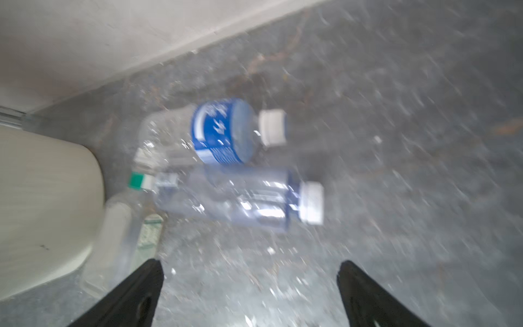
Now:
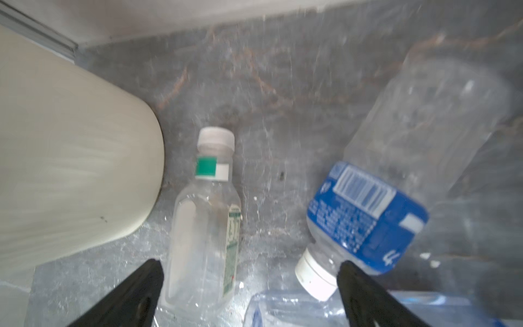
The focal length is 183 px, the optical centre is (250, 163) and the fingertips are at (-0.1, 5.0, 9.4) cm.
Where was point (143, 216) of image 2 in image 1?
[89, 243]
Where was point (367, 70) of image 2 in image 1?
[227, 85]
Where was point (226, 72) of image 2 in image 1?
[142, 107]
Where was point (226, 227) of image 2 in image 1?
[140, 229]
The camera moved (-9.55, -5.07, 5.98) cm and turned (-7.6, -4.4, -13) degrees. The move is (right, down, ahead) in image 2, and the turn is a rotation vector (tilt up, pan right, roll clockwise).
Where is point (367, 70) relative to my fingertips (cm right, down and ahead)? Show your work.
Match in image 1: (227, 85)
Lens distortion: small
With the camera's turn undone = (227, 85) rotated by (7.6, 4.4, 13) degrees = (262, 53)
Shift in x = 262 - 367 = -105 px
Pixels from centre = 262 - 250 = 12 px
Depth = (focal length · move right - pixels from centre · move ahead) / shift = (183 · (-9.55) - 12 · 5.98) / (-105) = (-1747.65 - 71.76) / (-105) = -1819.41 / (-105) = 17.3 cm
Right of the camera ≈ 11.2 cm
Down from the camera ≈ -8.2 cm
Offset = (right, down, depth) - fingertips = (11.2, -8.2, 17.3) - (-0.1, 5.0, 9.4) = (11.3, -13.2, 7.9) cm
Is that point where the fingertips would close? no
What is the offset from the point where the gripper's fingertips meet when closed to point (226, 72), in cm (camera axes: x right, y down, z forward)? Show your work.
Match in image 1: (142, 107)
Lens distortion: small
With the camera's turn undone = (142, 107) rotated by (7.6, 4.4, 13) degrees = (173, 60)
Shift in x = 173 - 226 = -53 px
Pixels from centre = 173 - 250 = -77 px
Depth = (focal length · move right - pixels from centre · move ahead) / shift = (183 · (-9.55) - (-77) · 5.98) / (-53) = (-1747.65 - (-460.46)) / (-53) = -1287.19 / (-53) = 24.3 cm
Right of the camera ≈ -3.1 cm
Down from the camera ≈ -11.3 cm
Offset = (right, down, depth) - fingertips = (-3.1, -11.3, 24.3) - (-0.1, 5.0, 9.4) = (-3.0, -16.3, 14.9) cm
Is that point where the fingertips would close? no
